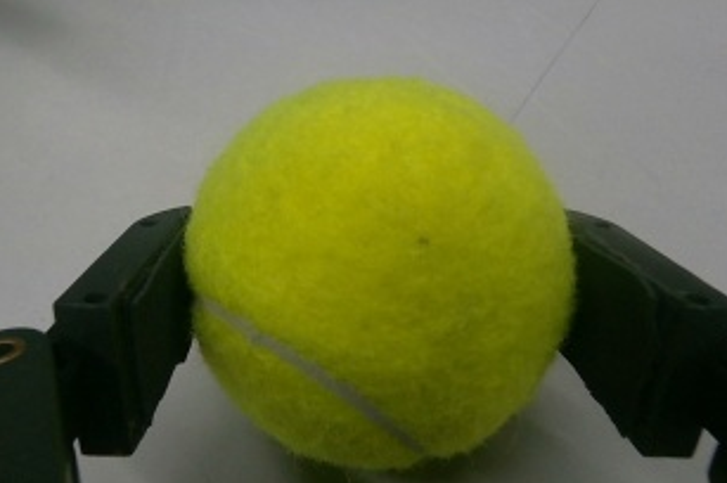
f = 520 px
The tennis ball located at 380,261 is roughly 5.3 cm across.
